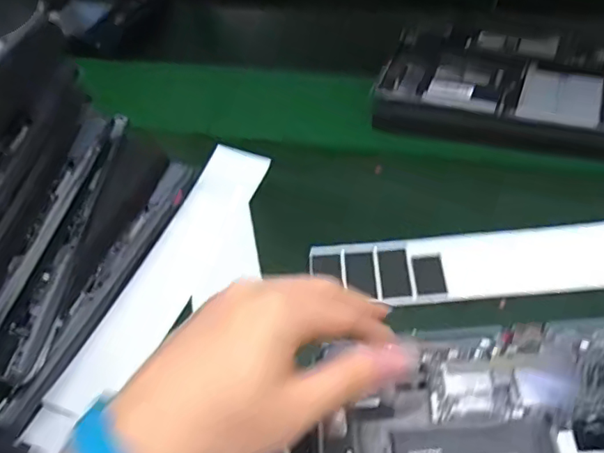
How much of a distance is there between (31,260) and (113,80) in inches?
8.69

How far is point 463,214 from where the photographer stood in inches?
18.22

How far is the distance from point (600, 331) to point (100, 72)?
47.8 centimetres

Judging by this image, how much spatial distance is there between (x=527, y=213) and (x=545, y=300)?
0.289 ft

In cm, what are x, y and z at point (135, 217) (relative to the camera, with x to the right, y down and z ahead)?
(-14.1, -0.7, 47.0)

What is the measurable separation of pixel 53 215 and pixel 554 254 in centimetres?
37.8

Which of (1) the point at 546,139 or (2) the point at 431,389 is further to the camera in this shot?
(1) the point at 546,139

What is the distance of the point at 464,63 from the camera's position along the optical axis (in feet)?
1.85

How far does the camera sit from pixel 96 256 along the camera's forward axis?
1.442 ft

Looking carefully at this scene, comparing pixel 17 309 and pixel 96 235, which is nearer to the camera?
pixel 17 309

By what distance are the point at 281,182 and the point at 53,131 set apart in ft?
0.61

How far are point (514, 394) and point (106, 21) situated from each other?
2.132 ft

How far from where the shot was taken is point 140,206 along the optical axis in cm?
47.7

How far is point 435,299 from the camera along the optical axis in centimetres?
41.3

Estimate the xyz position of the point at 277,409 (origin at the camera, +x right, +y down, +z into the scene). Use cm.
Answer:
(-1.0, 7.7, 23.1)

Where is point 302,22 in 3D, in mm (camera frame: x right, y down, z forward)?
(3, -534, 1430)

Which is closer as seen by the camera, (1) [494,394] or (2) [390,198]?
(1) [494,394]

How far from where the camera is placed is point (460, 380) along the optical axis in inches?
13.51

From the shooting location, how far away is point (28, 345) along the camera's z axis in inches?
14.76

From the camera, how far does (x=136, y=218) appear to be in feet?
1.54

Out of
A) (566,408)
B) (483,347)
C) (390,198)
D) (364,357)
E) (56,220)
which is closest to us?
(364,357)

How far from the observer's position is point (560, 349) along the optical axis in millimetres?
344

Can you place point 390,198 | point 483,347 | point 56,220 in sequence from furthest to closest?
point 390,198
point 56,220
point 483,347
